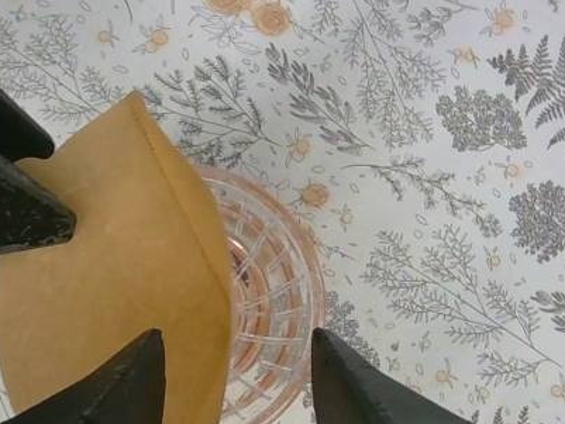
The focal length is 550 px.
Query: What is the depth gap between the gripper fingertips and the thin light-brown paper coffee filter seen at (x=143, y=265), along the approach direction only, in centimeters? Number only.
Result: 3.8
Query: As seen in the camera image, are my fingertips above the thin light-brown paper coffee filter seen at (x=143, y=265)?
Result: No.
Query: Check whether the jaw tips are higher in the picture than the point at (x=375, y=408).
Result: Yes.
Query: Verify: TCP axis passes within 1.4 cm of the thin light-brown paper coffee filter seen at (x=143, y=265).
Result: No.
